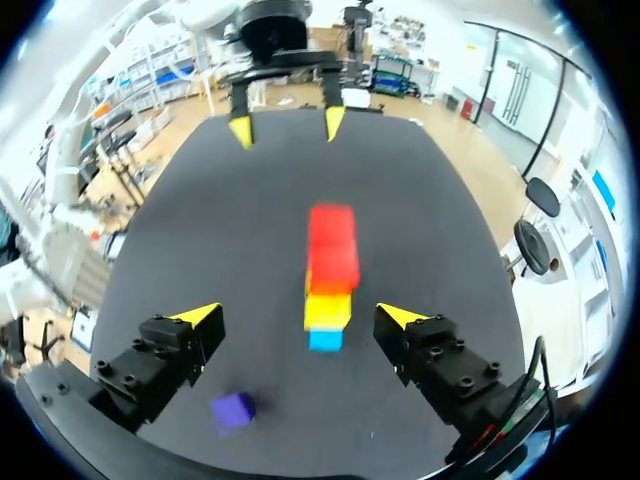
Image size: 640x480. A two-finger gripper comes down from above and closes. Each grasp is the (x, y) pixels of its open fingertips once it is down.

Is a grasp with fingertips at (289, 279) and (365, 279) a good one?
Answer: Yes

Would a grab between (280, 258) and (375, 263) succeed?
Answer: Yes

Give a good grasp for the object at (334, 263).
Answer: [[293, 272], [362, 273]]

